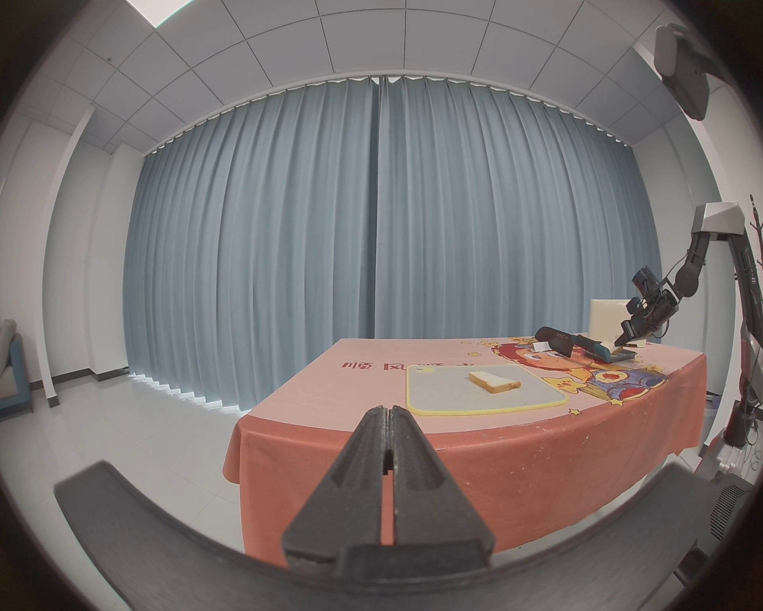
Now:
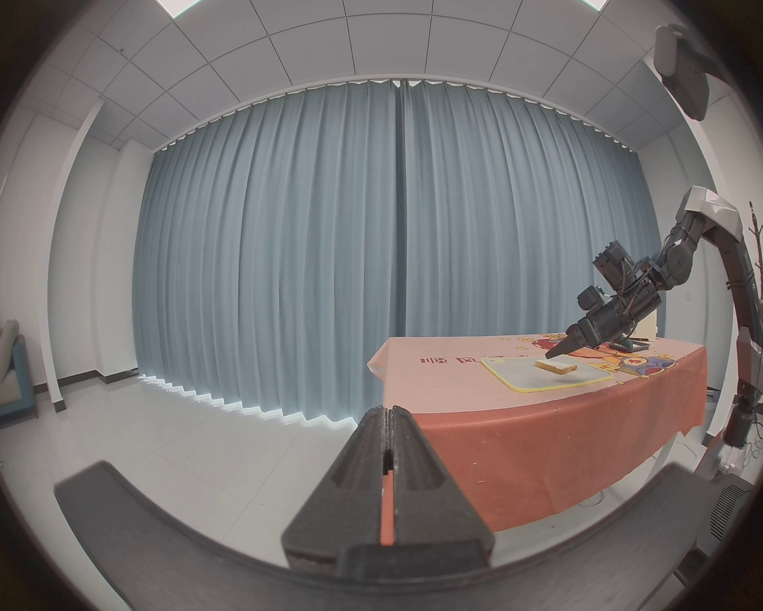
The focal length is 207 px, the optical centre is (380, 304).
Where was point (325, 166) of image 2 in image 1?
[300, 166]
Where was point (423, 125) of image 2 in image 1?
[399, 122]
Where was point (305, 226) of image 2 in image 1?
[279, 227]
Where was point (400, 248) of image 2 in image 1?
[371, 246]
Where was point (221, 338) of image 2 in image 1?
[202, 337]
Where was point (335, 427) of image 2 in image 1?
hidden
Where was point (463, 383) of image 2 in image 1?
[359, 394]
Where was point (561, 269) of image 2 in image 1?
[546, 267]
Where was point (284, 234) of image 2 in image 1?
[259, 234]
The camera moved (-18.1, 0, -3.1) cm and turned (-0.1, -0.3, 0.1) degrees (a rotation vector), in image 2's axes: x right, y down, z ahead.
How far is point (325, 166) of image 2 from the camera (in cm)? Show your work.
Match in image 1: (300, 166)
Lens distortion: too large to triangulate
Estimated depth ≈ 132.4 cm
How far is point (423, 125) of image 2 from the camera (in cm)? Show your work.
Match in image 1: (399, 122)
Lens distortion: too large to triangulate
Estimated depth ≈ 126.7 cm
